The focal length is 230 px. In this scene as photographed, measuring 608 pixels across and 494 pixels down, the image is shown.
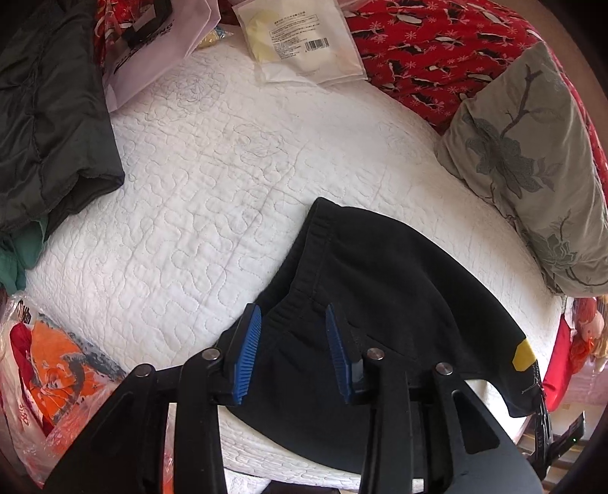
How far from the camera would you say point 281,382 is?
0.191m

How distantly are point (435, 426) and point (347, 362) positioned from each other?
37 millimetres

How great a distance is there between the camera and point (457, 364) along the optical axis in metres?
0.220

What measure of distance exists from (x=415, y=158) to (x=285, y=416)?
359 millimetres

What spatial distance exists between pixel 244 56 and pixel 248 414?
0.464 metres

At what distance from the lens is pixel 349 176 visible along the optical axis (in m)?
0.252

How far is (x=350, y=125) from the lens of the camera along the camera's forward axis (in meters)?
0.270

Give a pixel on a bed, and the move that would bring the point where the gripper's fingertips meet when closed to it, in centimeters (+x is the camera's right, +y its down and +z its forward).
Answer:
(212,212), offset (-7.9, -7.2, 9.1)

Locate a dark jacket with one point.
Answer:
(49, 110)

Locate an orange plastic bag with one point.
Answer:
[53,372]

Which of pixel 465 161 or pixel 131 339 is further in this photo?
pixel 465 161

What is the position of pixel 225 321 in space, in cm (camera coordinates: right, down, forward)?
(-6.1, 6.5, 20.1)

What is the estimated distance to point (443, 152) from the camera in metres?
0.293

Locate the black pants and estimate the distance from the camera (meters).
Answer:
(391,304), 0.216 meters

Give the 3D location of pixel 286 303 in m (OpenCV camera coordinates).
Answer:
(-0.006, 0.045, 0.196)

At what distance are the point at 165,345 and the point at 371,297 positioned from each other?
206 mm

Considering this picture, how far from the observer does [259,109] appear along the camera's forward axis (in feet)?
0.824

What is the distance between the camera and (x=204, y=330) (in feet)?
0.646

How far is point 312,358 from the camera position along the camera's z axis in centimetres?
19.7

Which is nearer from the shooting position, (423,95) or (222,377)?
(222,377)

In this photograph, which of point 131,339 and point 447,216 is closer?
point 131,339
